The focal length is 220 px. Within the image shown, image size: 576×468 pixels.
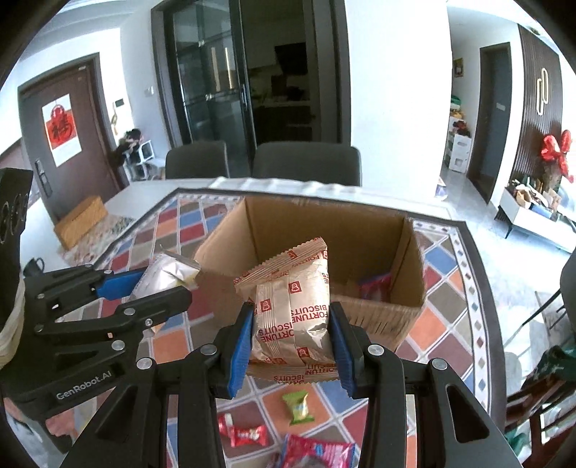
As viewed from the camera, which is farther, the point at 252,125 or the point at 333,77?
the point at 252,125

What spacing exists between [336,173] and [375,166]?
0.773 m

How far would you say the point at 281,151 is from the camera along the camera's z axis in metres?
0.724

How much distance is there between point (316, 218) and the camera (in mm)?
299

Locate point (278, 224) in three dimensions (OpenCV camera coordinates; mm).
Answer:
(-13, -14, 326)

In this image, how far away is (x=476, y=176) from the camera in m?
2.300

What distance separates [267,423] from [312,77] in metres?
1.740

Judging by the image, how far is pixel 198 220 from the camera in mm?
573

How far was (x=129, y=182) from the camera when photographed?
6.225ft

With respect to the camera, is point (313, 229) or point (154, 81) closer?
point (313, 229)

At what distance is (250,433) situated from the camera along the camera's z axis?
0.583ft

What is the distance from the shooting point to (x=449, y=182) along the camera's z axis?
2351 mm

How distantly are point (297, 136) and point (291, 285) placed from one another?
2.868 m

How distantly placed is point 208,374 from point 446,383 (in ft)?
0.268

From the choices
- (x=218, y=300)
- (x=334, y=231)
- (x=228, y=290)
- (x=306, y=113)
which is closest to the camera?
(x=228, y=290)

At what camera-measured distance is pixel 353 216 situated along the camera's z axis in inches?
10.95

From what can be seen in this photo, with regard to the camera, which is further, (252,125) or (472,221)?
(472,221)

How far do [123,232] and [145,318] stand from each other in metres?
0.680

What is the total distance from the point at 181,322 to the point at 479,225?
2.453m

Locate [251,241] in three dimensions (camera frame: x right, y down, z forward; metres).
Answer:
(-0.059, 0.012, 0.361)

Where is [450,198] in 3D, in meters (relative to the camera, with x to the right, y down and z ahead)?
(1.837, -0.436, 2.018)

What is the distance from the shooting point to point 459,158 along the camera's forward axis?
2501 mm

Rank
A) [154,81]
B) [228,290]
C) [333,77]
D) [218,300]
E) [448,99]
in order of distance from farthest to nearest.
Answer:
[154,81] > [333,77] > [448,99] > [218,300] > [228,290]
